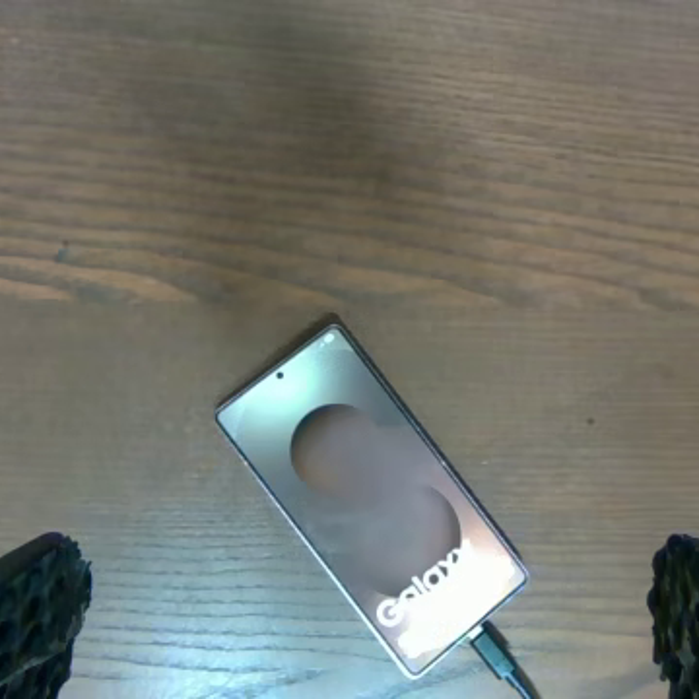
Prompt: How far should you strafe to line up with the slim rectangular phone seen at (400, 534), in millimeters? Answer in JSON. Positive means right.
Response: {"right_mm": 13}

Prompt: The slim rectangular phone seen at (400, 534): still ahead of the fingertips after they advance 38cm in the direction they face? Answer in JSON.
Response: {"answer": false}

